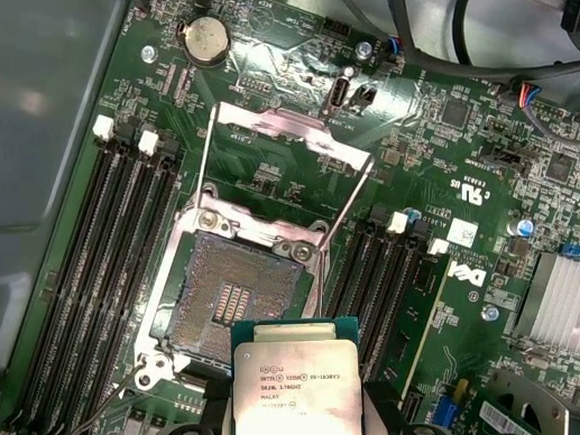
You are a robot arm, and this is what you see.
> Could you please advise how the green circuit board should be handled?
By its edges, avoiding static.
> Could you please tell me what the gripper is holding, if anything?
The gripper is holding a computer processor with a silver metal top.
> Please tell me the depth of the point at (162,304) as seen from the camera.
That's 8.1 in.
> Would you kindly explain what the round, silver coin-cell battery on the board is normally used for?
It normally keeps the computer's clock and settings powered while the machine is off.
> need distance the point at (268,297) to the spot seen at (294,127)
My estimate is 3.5 in.
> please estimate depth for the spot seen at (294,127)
It's about 6.1 in away.
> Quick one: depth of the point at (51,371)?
Depth: 8.0 in.
